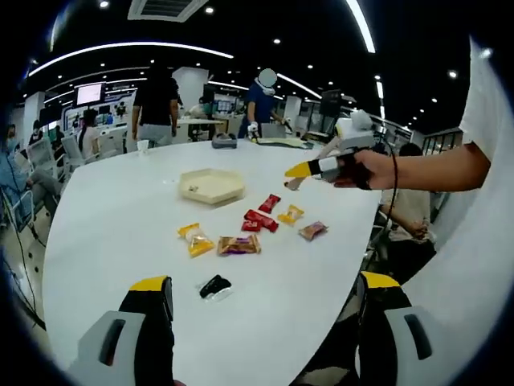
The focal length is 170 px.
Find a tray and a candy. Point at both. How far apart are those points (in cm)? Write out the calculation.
Tray: pixel (211, 186), depth ≈ 52.7 cm
Candy: pixel (268, 223), depth ≈ 39.5 cm
Difference across the image ≈ 19.9 cm
Depth difference = 52.7 - 39.5 = 13.2 cm
Distance = sqrt(difference across the image^2 + depth difference^2) = sqrt(19.9^2 + 13.2^2) = 23.9 cm
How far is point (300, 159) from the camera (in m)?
1.055
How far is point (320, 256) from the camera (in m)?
0.332
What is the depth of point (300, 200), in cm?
54.8
